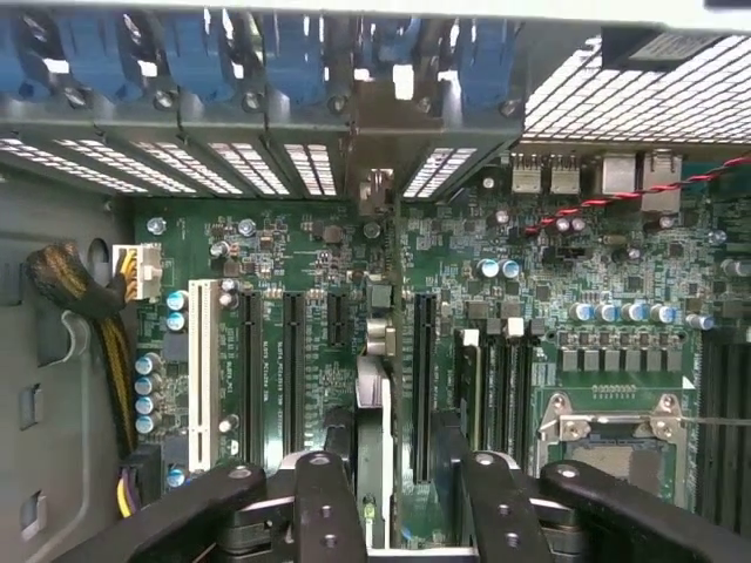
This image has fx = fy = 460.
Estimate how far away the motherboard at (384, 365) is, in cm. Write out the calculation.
True span ≈ 27.1 cm
Edges: (136, 365), (701, 365)
Apparent span = 701 - 136 = 565 px
Distance from the camera = focal length × true span / apparent span = 460 × 27.1 / 565 = 22.1 cm
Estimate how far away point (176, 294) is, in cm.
20.8
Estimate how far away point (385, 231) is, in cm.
21.9
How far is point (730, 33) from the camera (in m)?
0.07
